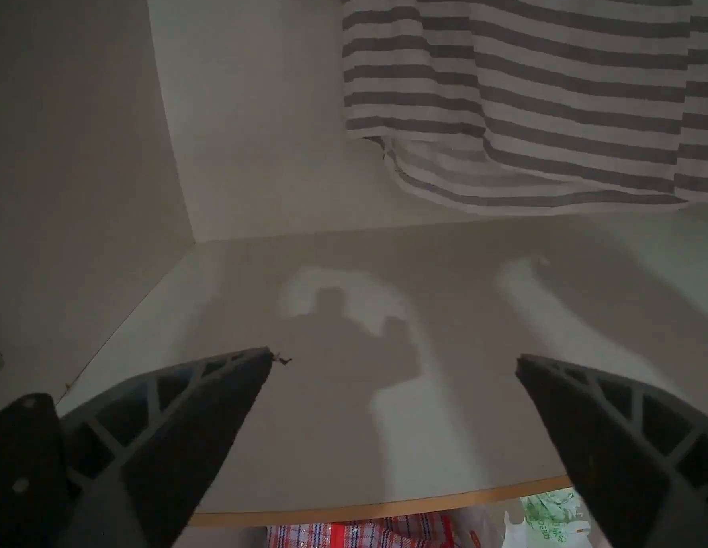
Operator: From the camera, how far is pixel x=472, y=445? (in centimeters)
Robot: 28.1 centimeters
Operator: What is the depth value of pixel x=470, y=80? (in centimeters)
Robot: 36.4 centimeters
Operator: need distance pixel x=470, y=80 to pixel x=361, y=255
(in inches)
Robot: 12.5 inches
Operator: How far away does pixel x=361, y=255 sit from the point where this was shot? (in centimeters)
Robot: 61.4 centimeters
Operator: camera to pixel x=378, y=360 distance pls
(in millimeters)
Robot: 383 millimeters
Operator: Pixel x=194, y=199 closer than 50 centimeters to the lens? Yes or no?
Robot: no
